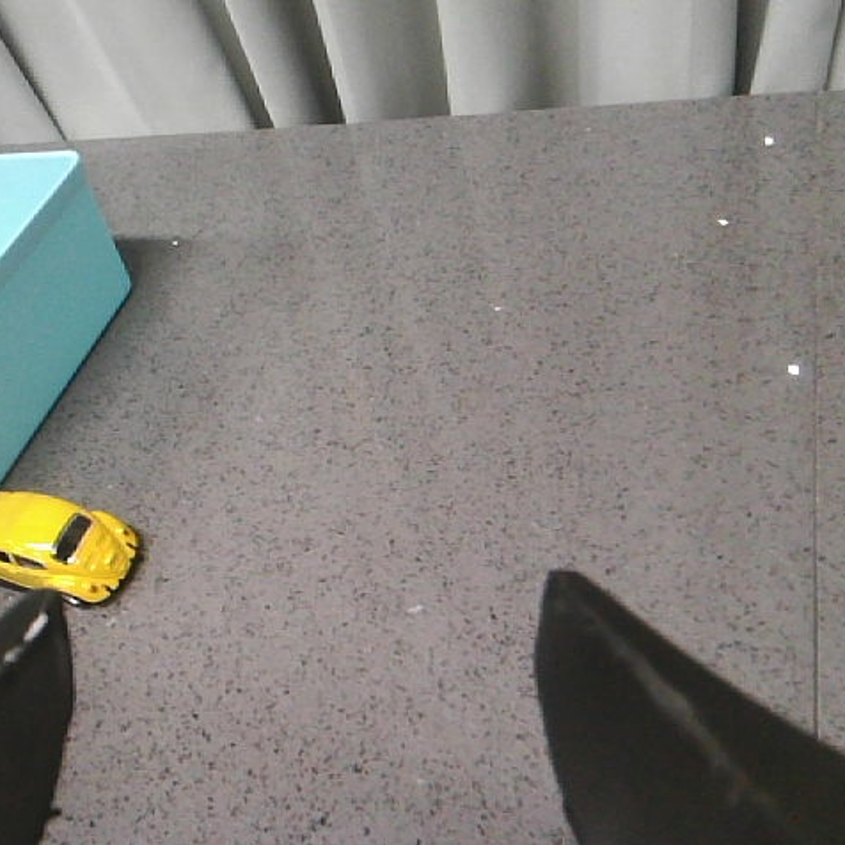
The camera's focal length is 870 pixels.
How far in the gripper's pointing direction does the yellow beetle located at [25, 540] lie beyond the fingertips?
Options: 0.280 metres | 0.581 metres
0.280 metres
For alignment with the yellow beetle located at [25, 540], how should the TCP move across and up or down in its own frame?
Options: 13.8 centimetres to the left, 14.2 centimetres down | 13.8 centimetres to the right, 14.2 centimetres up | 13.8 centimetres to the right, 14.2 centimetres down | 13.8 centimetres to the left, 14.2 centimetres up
13.8 centimetres to the left, 14.2 centimetres down
